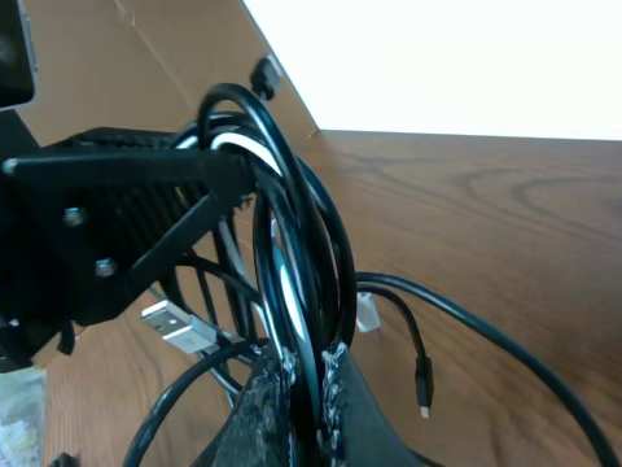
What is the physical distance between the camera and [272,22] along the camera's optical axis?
862 millimetres

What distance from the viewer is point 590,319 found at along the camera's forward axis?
353 mm

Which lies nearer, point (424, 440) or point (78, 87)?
point (424, 440)

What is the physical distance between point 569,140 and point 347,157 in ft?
1.278

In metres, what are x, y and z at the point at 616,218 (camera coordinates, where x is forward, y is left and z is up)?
(0.411, -0.293, 0.014)

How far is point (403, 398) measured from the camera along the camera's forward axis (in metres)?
0.386

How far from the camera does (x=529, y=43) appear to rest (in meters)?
0.485

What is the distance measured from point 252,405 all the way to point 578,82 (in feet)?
1.791

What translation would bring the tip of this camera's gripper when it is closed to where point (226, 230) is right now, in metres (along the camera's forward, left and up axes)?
(0.062, 0.028, 0.035)

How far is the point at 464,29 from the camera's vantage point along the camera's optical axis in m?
0.536

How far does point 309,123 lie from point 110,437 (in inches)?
29.97

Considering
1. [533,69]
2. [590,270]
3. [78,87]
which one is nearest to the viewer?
[590,270]

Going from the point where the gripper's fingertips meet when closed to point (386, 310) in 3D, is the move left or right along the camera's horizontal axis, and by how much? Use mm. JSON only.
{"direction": "right", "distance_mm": 88}

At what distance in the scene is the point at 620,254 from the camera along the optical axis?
381 millimetres

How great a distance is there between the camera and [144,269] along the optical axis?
153 mm

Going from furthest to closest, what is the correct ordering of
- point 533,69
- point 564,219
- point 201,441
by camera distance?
point 533,69, point 201,441, point 564,219

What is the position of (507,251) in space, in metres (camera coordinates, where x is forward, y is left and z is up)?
(0.451, -0.207, -0.018)

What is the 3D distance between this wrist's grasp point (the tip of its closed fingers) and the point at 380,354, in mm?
360

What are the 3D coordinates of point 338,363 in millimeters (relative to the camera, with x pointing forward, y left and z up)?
(82, -5, -25)

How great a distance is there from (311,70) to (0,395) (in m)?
0.921

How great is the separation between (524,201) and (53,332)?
48.7cm

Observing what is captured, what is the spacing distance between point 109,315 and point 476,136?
2.012ft

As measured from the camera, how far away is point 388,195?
652mm

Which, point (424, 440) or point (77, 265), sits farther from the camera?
point (424, 440)

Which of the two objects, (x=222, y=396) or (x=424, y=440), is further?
(x=222, y=396)

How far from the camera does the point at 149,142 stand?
162 mm

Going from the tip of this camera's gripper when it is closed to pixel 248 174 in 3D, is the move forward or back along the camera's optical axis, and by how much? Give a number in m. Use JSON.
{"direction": "forward", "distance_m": 0.050}
